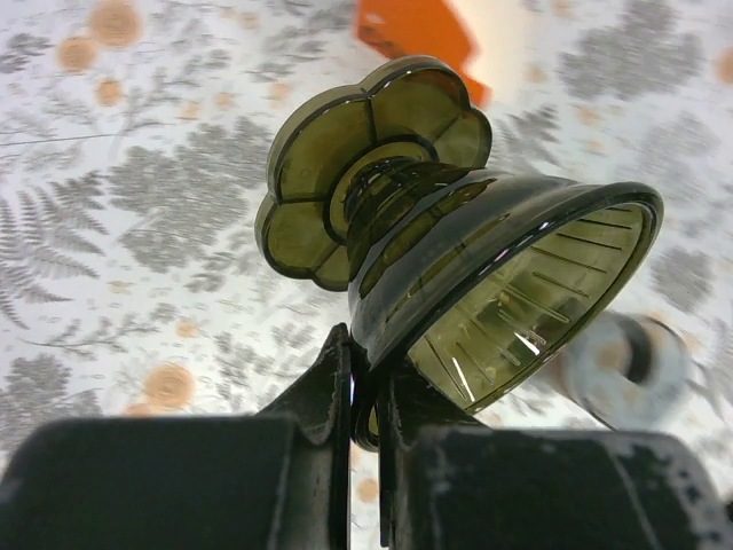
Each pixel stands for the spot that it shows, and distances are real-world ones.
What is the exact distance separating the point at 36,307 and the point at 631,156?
53.0cm

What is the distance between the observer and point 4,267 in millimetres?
367

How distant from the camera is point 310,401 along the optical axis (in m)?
0.084

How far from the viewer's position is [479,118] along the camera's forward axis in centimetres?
16.1

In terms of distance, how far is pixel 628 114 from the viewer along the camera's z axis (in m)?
0.395

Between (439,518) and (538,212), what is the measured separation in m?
0.073

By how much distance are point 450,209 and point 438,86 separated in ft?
0.196

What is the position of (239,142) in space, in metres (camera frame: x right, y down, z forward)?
(-0.112, -0.112, 0.374)

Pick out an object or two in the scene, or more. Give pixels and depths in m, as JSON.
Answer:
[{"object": "ribbed funnel", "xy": [481, 264], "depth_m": 0.088}]

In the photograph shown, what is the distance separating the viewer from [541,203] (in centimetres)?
9.3

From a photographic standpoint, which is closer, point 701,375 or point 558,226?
point 558,226

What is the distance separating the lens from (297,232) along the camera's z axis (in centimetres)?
16.0

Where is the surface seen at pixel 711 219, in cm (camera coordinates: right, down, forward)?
(30.9, -5.2, 40.5)

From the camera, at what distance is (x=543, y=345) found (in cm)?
16.4

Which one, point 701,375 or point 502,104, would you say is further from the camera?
point 701,375

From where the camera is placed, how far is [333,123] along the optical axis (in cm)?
13.5

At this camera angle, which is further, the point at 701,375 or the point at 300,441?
the point at 701,375

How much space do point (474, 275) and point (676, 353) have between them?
0.815ft
